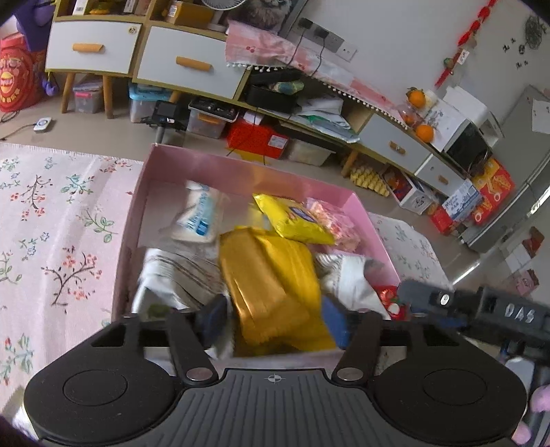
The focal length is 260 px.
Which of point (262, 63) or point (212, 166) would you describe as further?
point (262, 63)

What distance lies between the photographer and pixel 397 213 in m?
1.299

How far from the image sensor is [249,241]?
18.8 centimetres

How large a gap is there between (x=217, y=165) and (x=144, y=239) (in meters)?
0.105

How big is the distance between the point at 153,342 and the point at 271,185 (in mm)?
228

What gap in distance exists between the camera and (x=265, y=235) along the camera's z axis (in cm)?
21.3

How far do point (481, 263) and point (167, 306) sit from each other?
237.6 cm

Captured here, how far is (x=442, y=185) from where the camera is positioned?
51.85 inches

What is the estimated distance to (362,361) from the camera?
0.066 m

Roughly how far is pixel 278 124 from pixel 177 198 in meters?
0.795

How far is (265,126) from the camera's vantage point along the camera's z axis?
92.1 centimetres

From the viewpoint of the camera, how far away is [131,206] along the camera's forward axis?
0.522 ft

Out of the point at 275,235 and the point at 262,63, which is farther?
the point at 262,63

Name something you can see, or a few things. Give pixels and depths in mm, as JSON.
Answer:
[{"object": "gold packet", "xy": [272, 285], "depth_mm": 159}, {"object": "yellow bag", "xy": [292, 217], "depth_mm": 233}, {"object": "red carton", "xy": [258, 138], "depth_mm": 939}]

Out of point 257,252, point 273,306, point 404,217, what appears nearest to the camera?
point 273,306

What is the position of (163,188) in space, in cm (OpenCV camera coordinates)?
(-11.1, -4.8, 23.3)

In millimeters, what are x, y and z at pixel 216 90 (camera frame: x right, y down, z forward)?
(-204, -501, 758)

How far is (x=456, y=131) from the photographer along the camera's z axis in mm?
994
